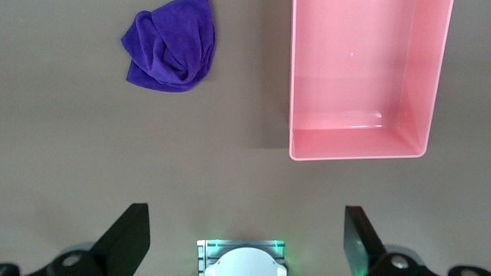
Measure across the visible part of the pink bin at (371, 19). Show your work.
Real span ≈ 24.9 cm
Edges: (292, 59), (441, 62)
Apparent span = √((441 - 292)² + (62 - 59)²) = 149 px
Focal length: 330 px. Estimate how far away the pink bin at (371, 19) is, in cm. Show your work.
Distance = focal length × real span / apparent span = 330 × 24.9 / 149 = 55.1 cm
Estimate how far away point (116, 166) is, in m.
0.666
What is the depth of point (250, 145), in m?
0.666
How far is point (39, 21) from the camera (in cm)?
56.3
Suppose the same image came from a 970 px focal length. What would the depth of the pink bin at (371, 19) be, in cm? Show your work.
Distance = focal length × real span / apparent span = 970 × 24.9 / 149 = 162.1 cm
